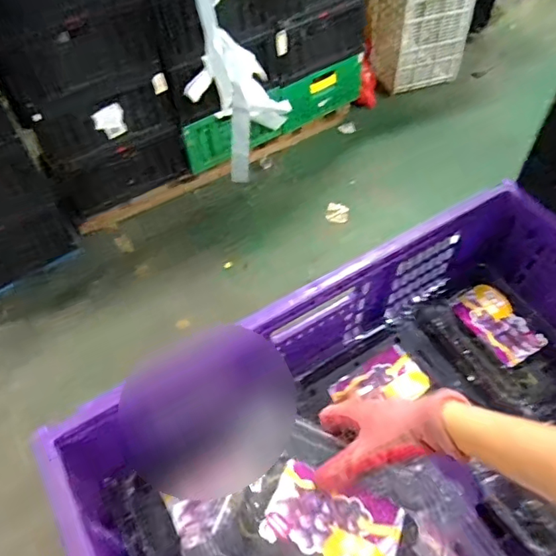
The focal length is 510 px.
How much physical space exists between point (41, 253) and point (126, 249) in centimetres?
28.1

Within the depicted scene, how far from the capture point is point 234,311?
6.987 feet

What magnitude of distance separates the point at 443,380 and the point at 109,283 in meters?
1.40

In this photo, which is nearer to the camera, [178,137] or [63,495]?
[63,495]

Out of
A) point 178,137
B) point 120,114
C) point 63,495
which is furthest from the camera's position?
point 178,137

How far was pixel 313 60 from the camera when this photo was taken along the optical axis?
187.1 centimetres

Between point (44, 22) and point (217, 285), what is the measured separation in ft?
3.63

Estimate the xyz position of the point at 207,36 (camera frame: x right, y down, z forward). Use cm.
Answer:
(-20.1, -69.4, 145.5)

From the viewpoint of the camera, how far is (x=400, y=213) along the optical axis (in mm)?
2261

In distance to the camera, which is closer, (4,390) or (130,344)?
(4,390)

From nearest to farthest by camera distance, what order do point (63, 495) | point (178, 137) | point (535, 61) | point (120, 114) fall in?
1. point (63, 495)
2. point (120, 114)
3. point (178, 137)
4. point (535, 61)

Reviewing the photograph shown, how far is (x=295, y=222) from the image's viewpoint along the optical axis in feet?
7.35

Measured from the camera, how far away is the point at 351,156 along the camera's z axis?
226.7cm

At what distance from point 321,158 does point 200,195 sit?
1.932 feet

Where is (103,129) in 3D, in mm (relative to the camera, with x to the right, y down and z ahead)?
(-534, -455, 1573)

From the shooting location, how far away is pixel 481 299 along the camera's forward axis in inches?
26.16

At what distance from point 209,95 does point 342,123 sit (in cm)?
75.1

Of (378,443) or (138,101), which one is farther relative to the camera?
(138,101)

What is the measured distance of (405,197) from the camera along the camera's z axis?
89.17 inches

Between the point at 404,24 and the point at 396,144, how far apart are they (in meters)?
0.52

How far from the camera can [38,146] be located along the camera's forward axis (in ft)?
4.75

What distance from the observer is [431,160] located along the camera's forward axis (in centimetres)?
226.0

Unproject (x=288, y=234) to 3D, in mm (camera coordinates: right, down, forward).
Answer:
(47, -189, 2237)
